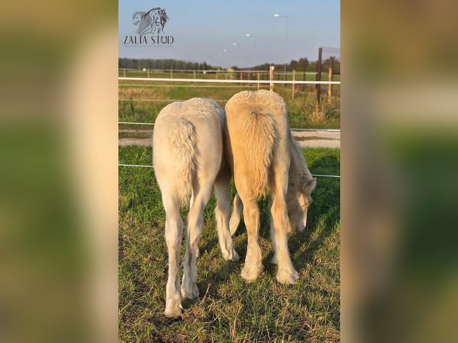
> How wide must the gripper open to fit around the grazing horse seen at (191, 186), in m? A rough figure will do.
Maybe 0.3 meters.
